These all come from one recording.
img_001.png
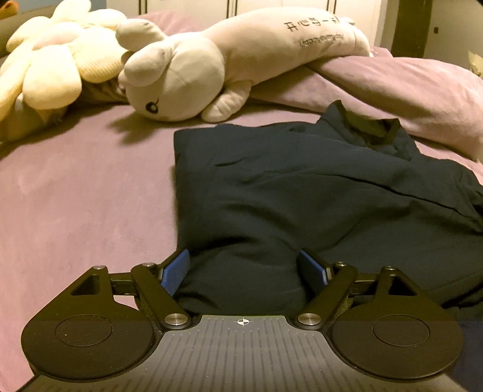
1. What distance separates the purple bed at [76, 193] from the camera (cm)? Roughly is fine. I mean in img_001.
23 centimetres
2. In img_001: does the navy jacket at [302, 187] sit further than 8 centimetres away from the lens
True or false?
true
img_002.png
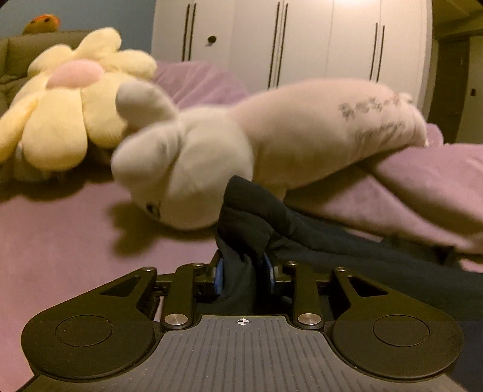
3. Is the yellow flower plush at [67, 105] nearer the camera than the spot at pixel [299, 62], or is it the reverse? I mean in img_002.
the yellow flower plush at [67, 105]
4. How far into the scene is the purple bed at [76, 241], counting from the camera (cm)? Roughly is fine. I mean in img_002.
25 centimetres
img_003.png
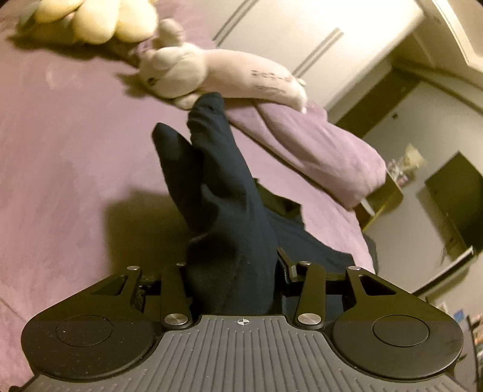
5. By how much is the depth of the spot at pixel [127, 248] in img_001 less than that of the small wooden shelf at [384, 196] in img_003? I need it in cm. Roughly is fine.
193 centimetres
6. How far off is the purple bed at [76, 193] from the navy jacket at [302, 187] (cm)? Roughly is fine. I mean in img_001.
26 centimetres
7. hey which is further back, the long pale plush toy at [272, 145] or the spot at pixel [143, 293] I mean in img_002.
the long pale plush toy at [272, 145]
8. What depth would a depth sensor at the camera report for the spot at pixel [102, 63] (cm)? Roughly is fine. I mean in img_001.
35 centimetres
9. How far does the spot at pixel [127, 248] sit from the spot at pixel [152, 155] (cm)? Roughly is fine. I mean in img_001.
15 centimetres
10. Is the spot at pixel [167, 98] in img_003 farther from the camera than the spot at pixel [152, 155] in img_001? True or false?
true
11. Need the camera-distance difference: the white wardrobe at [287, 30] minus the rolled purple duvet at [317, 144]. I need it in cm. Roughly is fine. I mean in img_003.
90 centimetres
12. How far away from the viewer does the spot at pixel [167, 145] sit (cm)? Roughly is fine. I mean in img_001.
32 centimetres
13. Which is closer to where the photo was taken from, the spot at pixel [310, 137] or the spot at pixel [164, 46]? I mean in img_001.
the spot at pixel [310, 137]
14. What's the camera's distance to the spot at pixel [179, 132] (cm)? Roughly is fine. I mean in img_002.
24 centimetres
